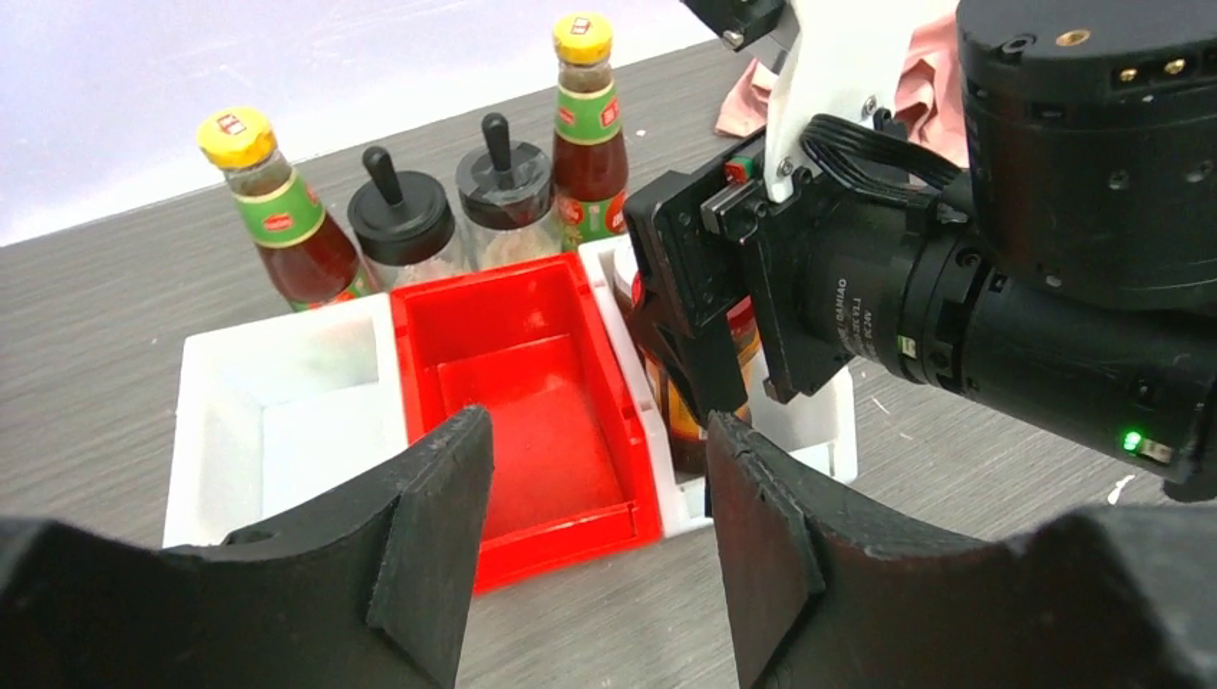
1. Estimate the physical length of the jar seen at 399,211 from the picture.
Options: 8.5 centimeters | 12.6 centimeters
8.5 centimeters
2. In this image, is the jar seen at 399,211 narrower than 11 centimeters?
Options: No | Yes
Yes
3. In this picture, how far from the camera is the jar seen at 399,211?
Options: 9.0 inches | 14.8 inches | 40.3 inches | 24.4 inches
14.8 inches
